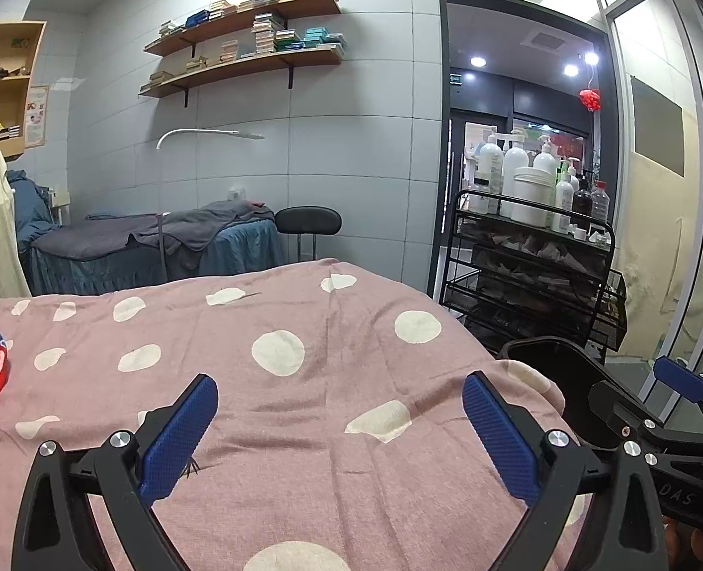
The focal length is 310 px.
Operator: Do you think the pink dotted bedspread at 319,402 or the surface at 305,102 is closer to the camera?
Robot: the pink dotted bedspread at 319,402
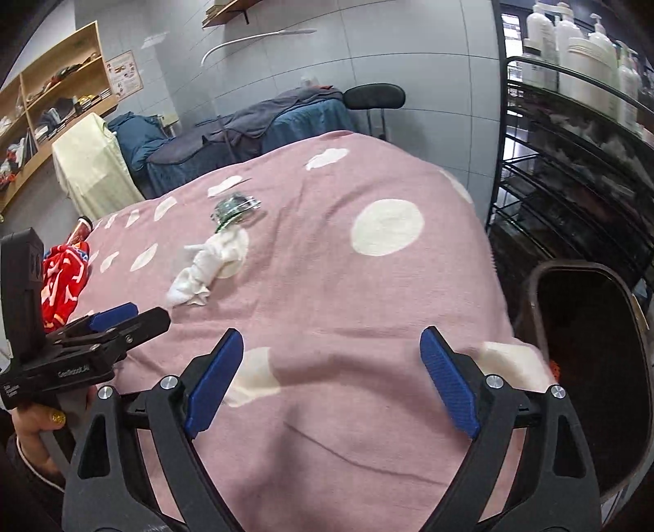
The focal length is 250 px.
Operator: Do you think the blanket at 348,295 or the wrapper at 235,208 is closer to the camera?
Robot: the blanket
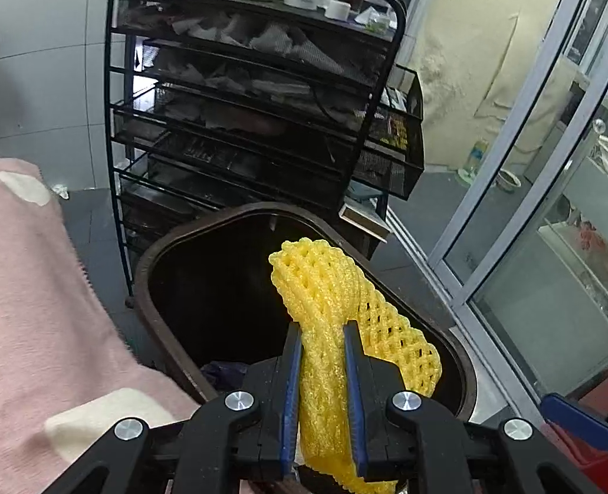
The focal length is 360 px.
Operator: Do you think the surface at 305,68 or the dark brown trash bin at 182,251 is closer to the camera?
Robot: the dark brown trash bin at 182,251
